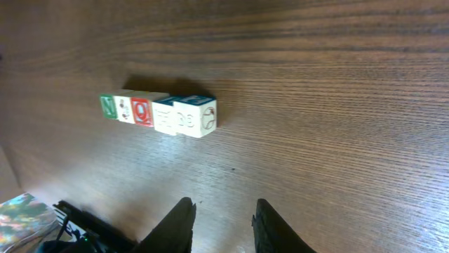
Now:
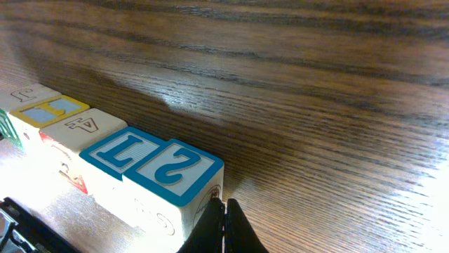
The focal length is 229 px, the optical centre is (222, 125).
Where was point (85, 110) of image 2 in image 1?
[148, 92]
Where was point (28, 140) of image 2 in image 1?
[121, 108]
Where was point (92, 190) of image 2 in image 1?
[155, 122]
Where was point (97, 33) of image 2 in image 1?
[160, 53]
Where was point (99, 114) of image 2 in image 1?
[156, 92]
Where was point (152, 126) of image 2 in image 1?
[183, 93]
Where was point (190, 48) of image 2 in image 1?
[199, 52]
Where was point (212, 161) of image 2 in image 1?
[210, 99]
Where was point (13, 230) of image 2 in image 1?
[68, 222]
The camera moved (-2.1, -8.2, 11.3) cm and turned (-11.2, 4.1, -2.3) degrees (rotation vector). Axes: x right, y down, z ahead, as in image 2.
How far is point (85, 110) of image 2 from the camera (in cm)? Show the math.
Same point in image 1: (148, 92)
Lens distortion: small
With the camera's turn undone = (148, 92) rotated by (11.2, -4.1, 2.3) degrees = (127, 39)
Parallax in y = 39 − 110 = -71 px
Pixels from centre = 39 − 125 = -86 px
Depth = (focal length × move down − pixels from centre × move ahead) ÷ parallax = (229 × (-8.2) − (-86) × 11.3) ÷ (-71) = (-1877.8 − (-971.8)) ÷ (-71) = -906 ÷ (-71) = 12.8 cm
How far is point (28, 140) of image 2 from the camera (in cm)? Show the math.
Same point in image 1: (121, 108)
Lens distortion: small
With the camera's turn undone = (121, 108) rotated by (11.2, -4.1, 2.3) degrees = (98, 55)
Parallax in y = 55 − 140 = -85 px
Pixels from centre = 55 − 125 = -70 px
Depth = (focal length × move down − pixels from centre × move ahead) ÷ parallax = (229 × (-8.2) − (-70) × 11.3) ÷ (-85) = (-1877.8 − (-791)) ÷ (-85) = -1086.8 ÷ (-85) = 12.8 cm
